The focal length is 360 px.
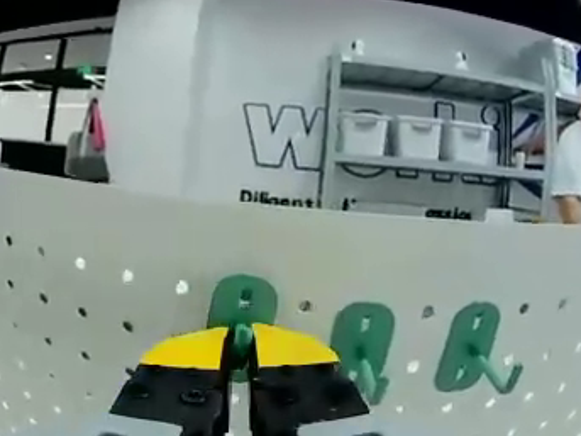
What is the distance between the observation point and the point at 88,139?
2.18 meters

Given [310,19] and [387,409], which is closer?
[387,409]

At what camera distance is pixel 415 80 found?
2098 millimetres

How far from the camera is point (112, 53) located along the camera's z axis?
2220 millimetres

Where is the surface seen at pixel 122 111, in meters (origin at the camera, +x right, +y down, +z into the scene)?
(-1.184, -0.739, 2.256)

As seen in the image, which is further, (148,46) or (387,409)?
(148,46)

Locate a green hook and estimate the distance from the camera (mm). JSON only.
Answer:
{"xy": [239, 302], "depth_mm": 133}

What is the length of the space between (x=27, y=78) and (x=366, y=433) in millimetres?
4407

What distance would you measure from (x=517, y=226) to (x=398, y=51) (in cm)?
270.5

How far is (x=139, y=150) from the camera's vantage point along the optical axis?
227.4cm

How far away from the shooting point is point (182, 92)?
2231 mm

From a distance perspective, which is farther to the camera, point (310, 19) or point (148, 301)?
point (310, 19)

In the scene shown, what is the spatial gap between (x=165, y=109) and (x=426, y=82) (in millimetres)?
1764

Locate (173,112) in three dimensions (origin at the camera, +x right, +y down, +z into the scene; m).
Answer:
(-0.784, -0.701, 2.245)

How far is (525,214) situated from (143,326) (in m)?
2.92

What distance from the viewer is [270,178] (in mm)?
2528

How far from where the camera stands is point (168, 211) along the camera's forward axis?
0.457 feet

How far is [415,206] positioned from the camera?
2444 mm
